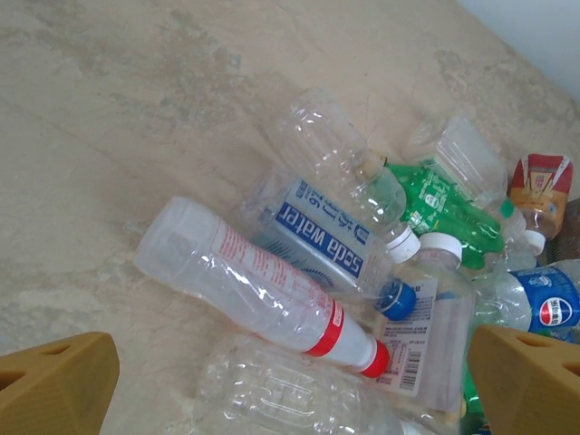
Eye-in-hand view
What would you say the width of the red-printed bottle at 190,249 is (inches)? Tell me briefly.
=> A grasp on the red-printed bottle at 190,249 requires a jaw opening of about 1.9 in.
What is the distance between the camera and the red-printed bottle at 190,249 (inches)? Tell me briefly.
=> The distance between the lens and the red-printed bottle at 190,249 is 7.9 in.
